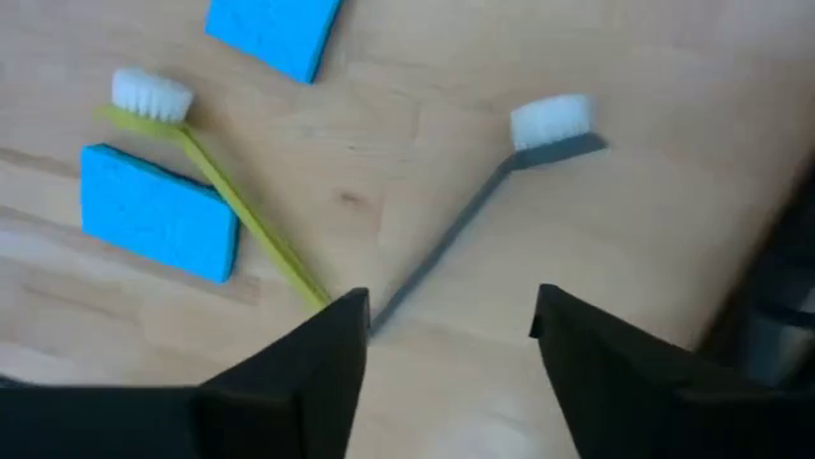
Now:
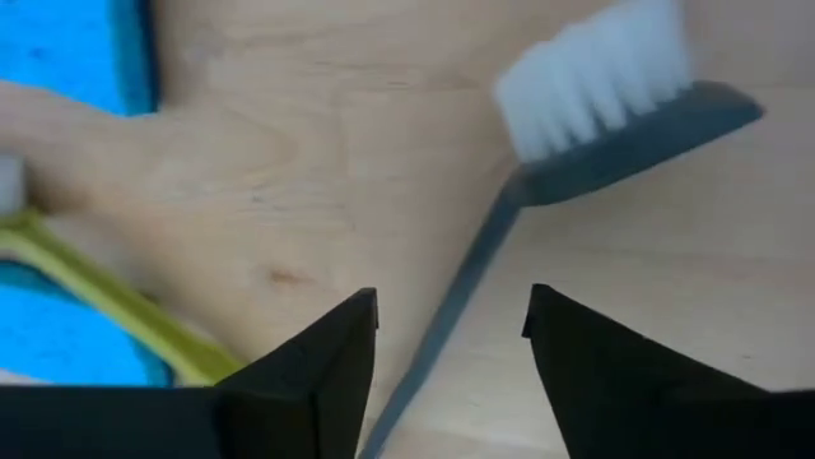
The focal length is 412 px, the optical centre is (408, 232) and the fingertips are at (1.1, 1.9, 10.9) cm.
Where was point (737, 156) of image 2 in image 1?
[603, 167]
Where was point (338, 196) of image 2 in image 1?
[400, 155]
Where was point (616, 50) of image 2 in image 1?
[564, 112]
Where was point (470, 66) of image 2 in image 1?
[498, 101]
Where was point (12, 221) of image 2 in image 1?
[179, 127]
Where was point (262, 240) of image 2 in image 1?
[345, 172]
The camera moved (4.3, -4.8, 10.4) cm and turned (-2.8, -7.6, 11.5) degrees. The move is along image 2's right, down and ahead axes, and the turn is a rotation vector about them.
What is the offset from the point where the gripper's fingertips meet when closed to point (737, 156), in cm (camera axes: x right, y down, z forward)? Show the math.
Match in image 1: (603, 167)
Lens distortion: small
Without the rotation = (603, 167) rotated by (2.8, 7.6, -11.5) degrees = (656, 94)
Disparity in x = 656 - 737 = -81 px
Pixels from centre = 656 - 408 = 248 px
Depth = (focal length × move right - pixels from centre × move ahead) / disparity = (412 × 4.3 - 248 × 10.4) / (-81) = (1771.6 - 2579.2) / (-81) = -807.6 / (-81) = 10.0 cm
Right of the camera = (x - centre x) × depth / focal length = (737 - 408) × 10.0 / 412 = 8.0 cm
Down from the camera = (y - centre y) × depth / focal length = (156 - 232) × 10.0 / 412 = -1.8 cm
Offset = (right, down, depth) - fingertips = (8.0, -1.8, 10.0) - (1.1, 1.9, 10.9) = (6.9, -3.7, -0.9) cm
Is that point where the fingertips would close? no
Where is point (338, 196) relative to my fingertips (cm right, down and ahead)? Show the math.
Match in image 1: (400, 155)
Lens distortion: small
Without the rotation = (400, 155) rotated by (2.8, 7.6, -11.5) degrees = (437, 131)
Disparity in x = 437 - 338 = 99 px
Pixels from centre = 437 - 408 = 29 px
Depth = (focal length × move right - pixels from centre × move ahead) / disparity = (412 × 4.3 - 29 × 10.4) / 99 = (1771.6 - 301.6) / 99 = 1470 / 99 = 14.8 cm
Right of the camera = (x - centre x) × depth / focal length = (338 - 408) × 14.8 / 412 = -2.5 cm
Down from the camera = (y - centre y) × depth / focal length = (196 - 232) × 14.8 / 412 = -1.3 cm
Offset = (right, down, depth) - fingertips = (-2.5, -1.3, 14.8) - (1.1, 1.9, 10.9) = (-3.6, -3.2, 3.9) cm
Is that point where the fingertips would close? no
